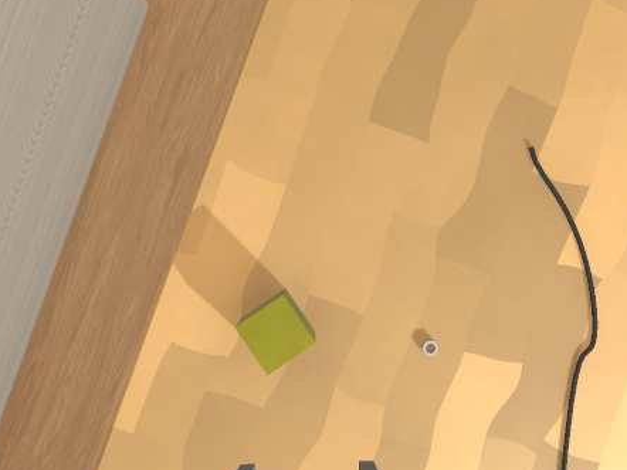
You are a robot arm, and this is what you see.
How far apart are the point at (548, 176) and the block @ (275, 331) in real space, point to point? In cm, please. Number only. 20.1
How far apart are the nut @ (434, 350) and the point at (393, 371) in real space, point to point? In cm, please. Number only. 3.0
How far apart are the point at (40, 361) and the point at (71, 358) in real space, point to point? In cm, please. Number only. 5.7
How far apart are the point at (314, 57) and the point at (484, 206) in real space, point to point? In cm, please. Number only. 14.5
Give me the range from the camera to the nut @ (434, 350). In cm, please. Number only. 35.8
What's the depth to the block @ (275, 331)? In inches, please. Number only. 12.9
